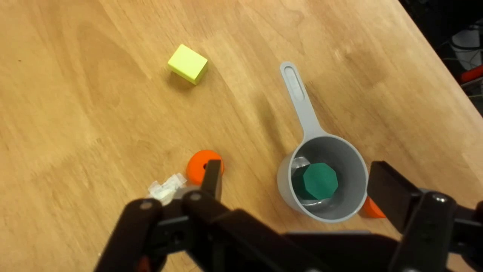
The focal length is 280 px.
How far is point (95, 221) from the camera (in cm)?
27.6
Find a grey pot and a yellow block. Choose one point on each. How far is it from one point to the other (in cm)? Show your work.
Grey pot: at (328, 140), depth ~ 28.8 cm
Yellow block: at (187, 64), depth ~ 29.9 cm
Offset in the image plane ~ 17.0 cm
Depth offset = 29.9 - 28.8 = 1.1 cm
Total distance = sqrt(offset in the image plane**2 + depth offset**2) = sqrt(17.0**2 + 1.1**2) = 17.0 cm
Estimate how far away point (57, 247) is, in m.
0.27
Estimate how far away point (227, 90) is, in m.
0.33
